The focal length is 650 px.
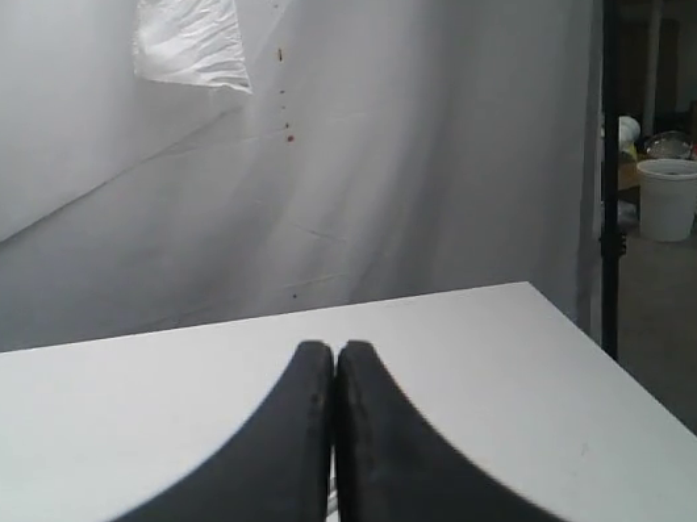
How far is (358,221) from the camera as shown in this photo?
0.93 metres

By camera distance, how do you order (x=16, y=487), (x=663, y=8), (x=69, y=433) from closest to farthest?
(x=16, y=487) → (x=69, y=433) → (x=663, y=8)

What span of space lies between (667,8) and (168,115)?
3.28m

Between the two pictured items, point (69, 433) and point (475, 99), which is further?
point (475, 99)

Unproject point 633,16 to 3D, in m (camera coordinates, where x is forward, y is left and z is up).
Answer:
(3.365, -1.456, 1.255)

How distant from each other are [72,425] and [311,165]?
483 mm

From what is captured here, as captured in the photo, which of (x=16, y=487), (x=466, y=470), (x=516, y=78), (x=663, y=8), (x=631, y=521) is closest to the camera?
(x=466, y=470)

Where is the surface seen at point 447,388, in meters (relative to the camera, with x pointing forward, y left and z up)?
(0.541, -0.081, -0.105)

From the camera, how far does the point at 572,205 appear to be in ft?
3.22

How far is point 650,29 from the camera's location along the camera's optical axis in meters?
3.40

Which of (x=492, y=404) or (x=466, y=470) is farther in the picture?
(x=492, y=404)

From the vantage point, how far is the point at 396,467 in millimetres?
75

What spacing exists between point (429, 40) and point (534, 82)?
16.3 cm

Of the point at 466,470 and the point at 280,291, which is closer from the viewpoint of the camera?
the point at 466,470

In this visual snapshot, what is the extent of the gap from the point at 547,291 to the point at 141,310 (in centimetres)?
61.6

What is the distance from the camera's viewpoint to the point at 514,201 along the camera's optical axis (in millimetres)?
967

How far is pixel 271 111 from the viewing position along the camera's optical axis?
856 mm

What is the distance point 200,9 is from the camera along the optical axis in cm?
74.9

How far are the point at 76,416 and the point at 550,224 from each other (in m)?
0.72

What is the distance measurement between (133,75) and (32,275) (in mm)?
303

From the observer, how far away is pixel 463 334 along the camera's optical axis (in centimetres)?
62.2

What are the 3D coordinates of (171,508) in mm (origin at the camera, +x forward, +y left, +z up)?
(63, 17, -24)

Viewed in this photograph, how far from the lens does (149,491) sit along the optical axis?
0.45 metres
